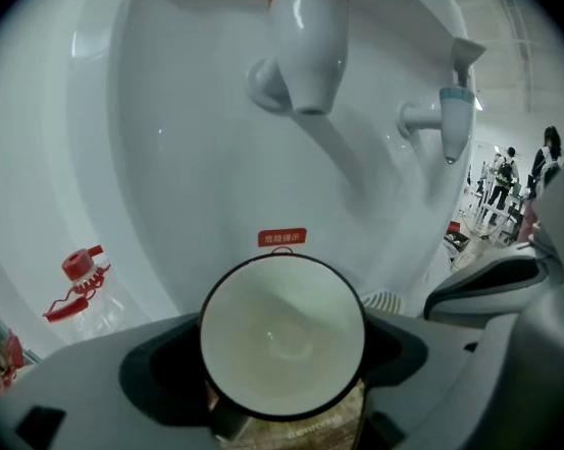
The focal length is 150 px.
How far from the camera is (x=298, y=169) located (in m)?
0.082

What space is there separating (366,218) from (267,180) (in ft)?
0.265

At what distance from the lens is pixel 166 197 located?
0.240ft

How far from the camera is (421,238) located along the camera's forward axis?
148 mm

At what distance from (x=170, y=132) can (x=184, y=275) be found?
88 millimetres

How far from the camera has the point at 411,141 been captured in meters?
0.096

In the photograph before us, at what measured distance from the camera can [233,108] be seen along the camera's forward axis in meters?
0.064

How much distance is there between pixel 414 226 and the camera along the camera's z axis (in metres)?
0.138

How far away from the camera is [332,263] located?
0.119 meters

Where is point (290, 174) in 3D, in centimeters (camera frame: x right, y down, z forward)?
(0.4, -2.8, 8.2)

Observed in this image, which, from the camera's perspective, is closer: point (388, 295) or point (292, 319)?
point (292, 319)

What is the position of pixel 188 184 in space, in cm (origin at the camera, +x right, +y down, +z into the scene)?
(-5.0, -2.2, 7.4)

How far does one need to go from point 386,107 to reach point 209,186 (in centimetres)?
12.4

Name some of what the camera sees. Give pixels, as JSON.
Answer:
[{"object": "blue-capped tap", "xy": [456, 116]}, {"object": "white cup", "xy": [283, 338]}]

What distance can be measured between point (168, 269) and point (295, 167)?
104 millimetres

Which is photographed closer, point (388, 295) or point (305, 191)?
point (305, 191)

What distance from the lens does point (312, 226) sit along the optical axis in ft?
0.325
